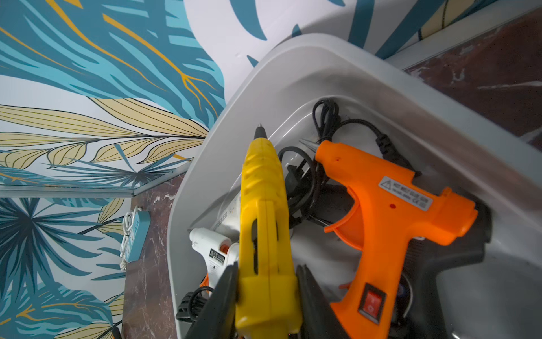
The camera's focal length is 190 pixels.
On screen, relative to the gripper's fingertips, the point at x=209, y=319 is lower.
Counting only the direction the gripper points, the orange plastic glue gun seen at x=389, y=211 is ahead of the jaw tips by 3.6 cm.
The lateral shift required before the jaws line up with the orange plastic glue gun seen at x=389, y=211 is 7.9 cm to the right.
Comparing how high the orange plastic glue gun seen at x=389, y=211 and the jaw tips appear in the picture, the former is higher.
